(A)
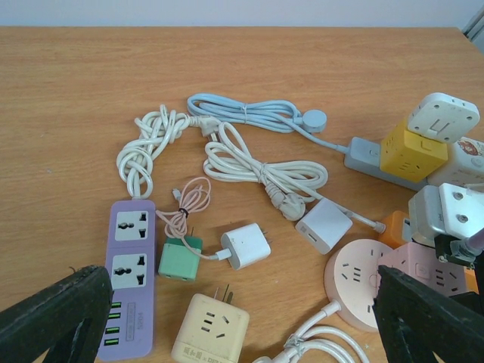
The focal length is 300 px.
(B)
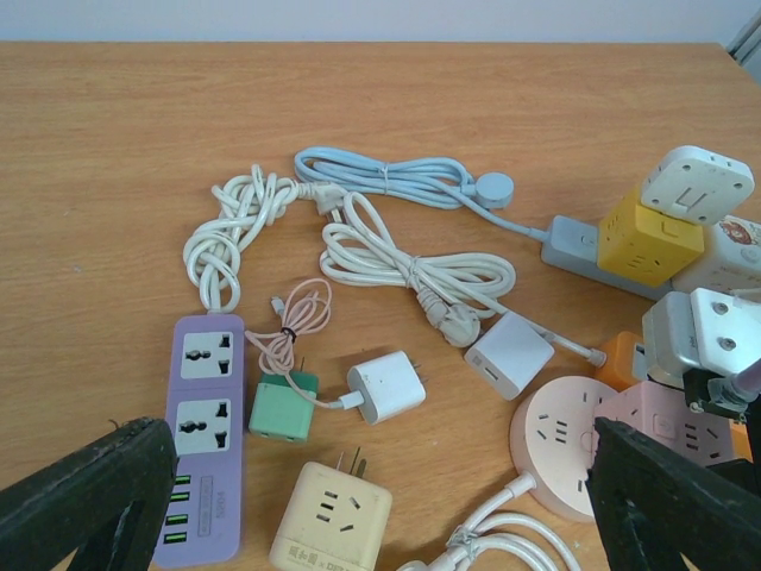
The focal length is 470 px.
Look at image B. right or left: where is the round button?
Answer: right
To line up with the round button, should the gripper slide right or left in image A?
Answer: right
